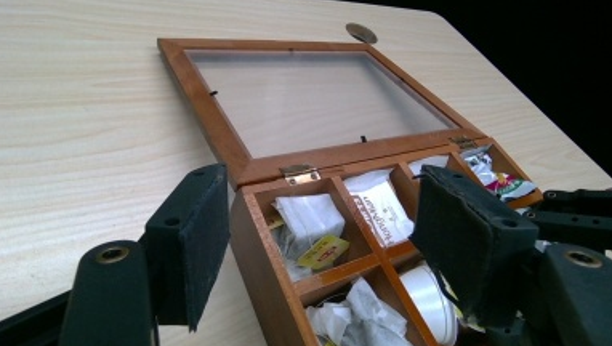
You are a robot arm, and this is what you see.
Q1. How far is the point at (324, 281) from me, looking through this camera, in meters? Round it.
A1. Roughly 0.18 meters.

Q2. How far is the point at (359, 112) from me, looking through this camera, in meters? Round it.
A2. Roughly 0.37 meters.

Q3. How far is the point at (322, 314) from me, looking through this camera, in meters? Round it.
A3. Roughly 0.19 meters.

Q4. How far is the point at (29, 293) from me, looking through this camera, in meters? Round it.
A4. Roughly 0.17 meters.

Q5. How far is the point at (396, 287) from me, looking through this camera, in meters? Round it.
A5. Roughly 0.20 meters.

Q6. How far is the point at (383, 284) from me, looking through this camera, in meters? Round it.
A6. Roughly 0.20 meters.

